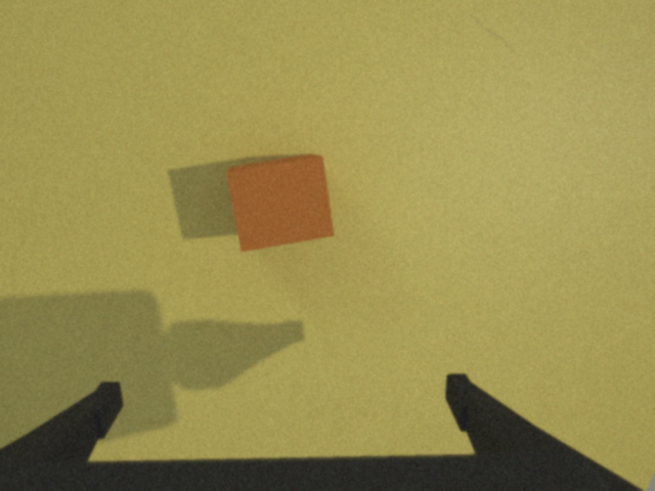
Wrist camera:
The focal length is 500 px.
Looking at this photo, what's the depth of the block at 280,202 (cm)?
16.4 cm
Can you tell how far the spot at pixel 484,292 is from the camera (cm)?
21.8 cm
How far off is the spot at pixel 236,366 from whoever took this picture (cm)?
20.8 cm
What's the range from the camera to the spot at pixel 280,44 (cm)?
18.4 cm
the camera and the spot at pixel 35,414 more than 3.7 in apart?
yes
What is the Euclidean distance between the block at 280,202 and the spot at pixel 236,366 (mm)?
82 mm
